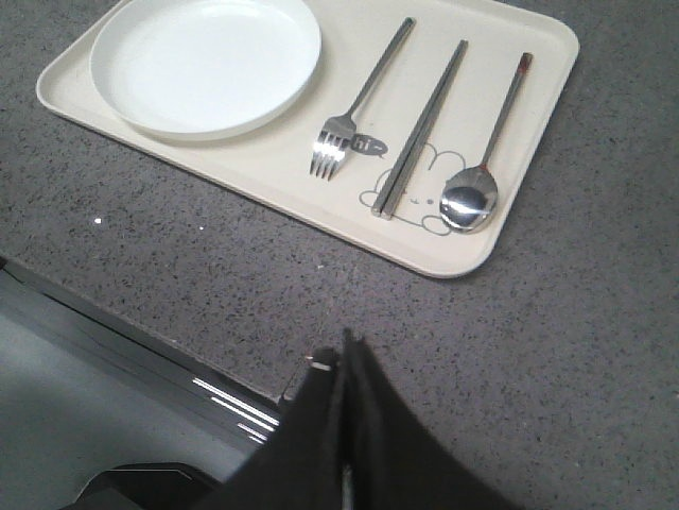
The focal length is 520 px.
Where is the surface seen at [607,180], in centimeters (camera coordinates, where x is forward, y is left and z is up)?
(36.9, -19.0, 4.4)

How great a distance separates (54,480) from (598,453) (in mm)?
995

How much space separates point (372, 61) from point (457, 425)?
0.29 m

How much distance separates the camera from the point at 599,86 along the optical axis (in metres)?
0.41

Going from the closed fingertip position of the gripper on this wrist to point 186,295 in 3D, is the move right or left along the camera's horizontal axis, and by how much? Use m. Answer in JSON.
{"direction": "left", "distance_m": 0.099}

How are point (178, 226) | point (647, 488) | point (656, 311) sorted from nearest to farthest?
point (647, 488), point (656, 311), point (178, 226)

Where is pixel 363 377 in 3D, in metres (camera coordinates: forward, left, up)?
(0.096, -0.005, -0.025)

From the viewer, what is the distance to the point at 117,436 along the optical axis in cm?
96.4

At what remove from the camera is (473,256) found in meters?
0.34

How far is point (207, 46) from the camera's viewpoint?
443mm

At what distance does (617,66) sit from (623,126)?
0.07 m

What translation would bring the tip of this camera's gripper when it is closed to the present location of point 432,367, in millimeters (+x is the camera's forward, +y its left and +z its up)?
(190, -53, -41)

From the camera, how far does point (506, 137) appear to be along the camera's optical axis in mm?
390

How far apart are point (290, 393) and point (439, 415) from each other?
0.09 m

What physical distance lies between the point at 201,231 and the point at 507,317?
208 millimetres

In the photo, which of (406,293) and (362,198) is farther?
(362,198)

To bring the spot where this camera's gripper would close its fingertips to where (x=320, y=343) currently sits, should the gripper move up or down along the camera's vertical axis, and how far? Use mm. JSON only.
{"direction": "down", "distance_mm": 29}

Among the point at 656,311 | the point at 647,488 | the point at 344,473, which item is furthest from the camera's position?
the point at 656,311

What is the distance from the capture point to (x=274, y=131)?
15.68 inches

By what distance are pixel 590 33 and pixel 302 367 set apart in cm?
36.9

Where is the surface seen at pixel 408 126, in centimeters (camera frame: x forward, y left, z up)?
(39.9, -5.6, 8.8)

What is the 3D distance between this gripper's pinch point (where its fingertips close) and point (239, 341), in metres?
0.21

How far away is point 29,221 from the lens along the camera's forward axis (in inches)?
14.43

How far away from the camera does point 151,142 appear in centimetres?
39.4

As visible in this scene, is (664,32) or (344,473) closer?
(344,473)

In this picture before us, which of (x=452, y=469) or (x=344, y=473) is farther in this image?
(x=344, y=473)

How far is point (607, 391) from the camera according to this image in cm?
29.7
